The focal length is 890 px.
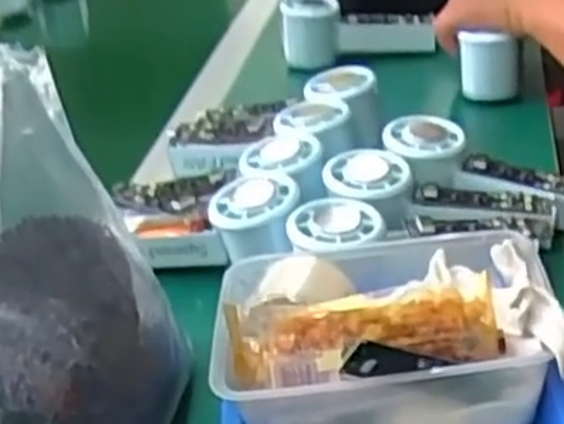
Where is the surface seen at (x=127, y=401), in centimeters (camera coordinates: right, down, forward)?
(-7.1, 8.8, 42.7)

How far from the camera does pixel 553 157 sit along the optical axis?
810 millimetres

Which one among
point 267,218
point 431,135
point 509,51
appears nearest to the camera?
point 267,218

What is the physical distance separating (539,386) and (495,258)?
0.082m

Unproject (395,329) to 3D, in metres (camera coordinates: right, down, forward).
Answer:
(0.053, 0.055, 0.414)

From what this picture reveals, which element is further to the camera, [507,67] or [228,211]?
[507,67]

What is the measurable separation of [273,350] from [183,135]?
0.328 metres

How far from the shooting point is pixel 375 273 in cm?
49.4

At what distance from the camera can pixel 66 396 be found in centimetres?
40.7

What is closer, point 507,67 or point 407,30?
point 507,67

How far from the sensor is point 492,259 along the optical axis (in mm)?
478

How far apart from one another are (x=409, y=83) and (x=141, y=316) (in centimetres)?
53.4

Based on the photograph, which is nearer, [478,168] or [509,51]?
[478,168]

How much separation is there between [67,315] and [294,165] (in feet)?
0.698

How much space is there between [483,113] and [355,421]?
444 millimetres

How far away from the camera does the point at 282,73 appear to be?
0.909 meters

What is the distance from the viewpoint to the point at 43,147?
1.589 feet

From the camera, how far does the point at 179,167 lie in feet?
2.332

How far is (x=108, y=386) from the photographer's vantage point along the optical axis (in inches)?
16.53

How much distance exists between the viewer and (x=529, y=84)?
2.512 ft

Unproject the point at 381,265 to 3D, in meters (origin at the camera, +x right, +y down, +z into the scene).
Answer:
(0.055, 0.030, 0.493)

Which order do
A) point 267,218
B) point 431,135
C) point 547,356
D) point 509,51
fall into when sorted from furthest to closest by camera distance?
point 509,51 → point 431,135 → point 267,218 → point 547,356

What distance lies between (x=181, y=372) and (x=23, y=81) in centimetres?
16.3
